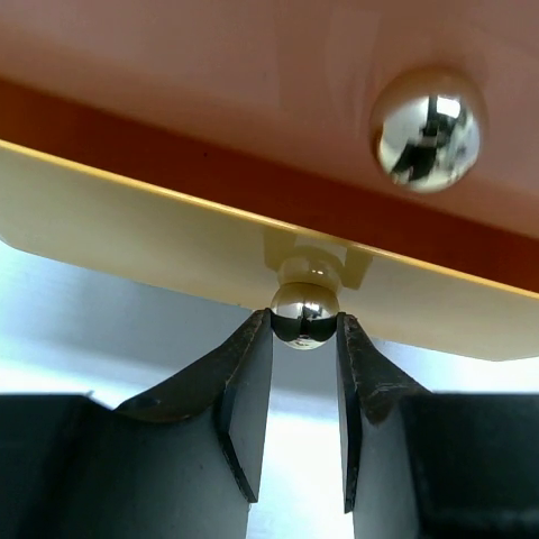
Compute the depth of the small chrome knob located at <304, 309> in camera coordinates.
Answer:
Approximately 134 mm.
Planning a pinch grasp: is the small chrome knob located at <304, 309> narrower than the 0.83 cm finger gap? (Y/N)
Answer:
N
